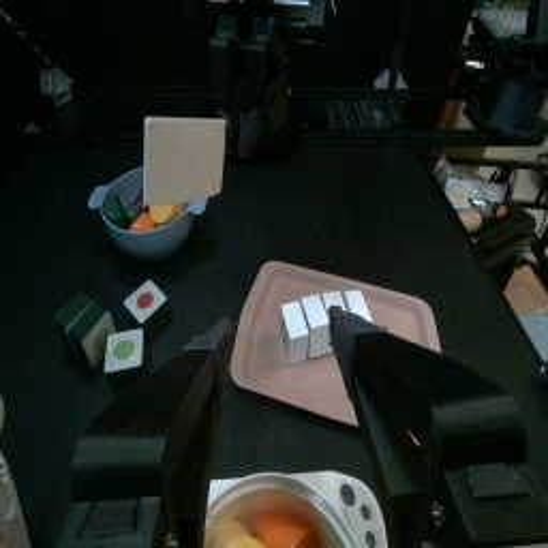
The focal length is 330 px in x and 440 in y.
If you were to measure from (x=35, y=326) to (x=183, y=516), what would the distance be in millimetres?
399

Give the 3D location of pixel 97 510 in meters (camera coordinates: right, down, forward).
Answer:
(-0.036, 0.037, 0.069)

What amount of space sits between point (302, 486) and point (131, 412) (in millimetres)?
164

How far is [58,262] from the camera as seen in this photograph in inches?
18.45

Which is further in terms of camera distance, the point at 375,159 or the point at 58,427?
the point at 375,159

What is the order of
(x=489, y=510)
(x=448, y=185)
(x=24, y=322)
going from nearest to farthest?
(x=489, y=510), (x=24, y=322), (x=448, y=185)

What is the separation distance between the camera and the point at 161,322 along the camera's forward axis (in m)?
0.40

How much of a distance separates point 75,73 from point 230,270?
0.62 m

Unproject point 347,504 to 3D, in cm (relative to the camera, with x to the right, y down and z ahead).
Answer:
(6.5, 13.8, 26.8)

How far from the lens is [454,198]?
0.79 meters

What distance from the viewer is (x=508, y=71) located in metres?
0.63

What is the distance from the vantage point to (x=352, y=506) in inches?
10.53

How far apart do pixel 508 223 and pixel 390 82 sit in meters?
0.37

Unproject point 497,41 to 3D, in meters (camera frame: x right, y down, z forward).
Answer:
(0.436, -0.334, 0.624)

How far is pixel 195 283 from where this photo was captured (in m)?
0.45

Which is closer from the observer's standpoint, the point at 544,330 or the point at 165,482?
the point at 165,482

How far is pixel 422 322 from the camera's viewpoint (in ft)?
1.30

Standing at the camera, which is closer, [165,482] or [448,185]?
[165,482]

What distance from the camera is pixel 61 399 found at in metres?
0.35

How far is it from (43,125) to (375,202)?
0.69 m

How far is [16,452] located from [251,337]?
9.69 inches

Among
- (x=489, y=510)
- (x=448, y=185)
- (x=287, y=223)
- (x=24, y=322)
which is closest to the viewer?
(x=489, y=510)

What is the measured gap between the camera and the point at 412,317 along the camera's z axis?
411 mm
